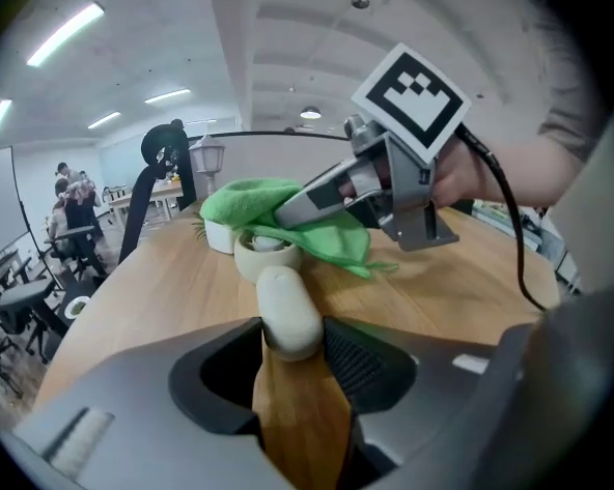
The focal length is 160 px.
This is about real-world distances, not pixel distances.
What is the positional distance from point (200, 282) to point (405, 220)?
0.216 m

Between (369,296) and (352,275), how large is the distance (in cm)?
3.6

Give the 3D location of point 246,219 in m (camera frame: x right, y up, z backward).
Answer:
(-0.057, 0.025, -0.140)

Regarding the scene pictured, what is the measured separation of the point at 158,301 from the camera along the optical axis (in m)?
0.117

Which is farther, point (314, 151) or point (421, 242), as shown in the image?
point (314, 151)

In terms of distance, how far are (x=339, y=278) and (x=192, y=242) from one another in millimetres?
241

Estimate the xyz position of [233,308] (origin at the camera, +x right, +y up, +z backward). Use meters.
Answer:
(-0.067, -0.059, -0.130)

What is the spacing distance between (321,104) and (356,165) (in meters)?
6.830

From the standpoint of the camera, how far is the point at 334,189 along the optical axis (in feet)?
0.392

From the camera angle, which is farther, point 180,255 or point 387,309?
point 180,255

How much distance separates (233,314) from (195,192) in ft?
2.094

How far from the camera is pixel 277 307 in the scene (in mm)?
101

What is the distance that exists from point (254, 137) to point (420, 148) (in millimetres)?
623

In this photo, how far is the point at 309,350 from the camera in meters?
0.089

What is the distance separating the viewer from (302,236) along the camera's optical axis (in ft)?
0.513

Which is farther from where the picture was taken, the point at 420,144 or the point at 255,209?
the point at 255,209

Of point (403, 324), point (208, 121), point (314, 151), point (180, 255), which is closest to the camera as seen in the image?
point (403, 324)

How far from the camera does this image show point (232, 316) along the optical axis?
0.122 meters

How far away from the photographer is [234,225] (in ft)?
0.458

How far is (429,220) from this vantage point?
12.3 centimetres

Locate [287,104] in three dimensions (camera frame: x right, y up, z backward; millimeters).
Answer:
(-616, 5194, -4550)

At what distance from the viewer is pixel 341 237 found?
157 millimetres

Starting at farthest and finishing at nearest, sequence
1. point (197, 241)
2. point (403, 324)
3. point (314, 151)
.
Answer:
point (314, 151) > point (197, 241) > point (403, 324)
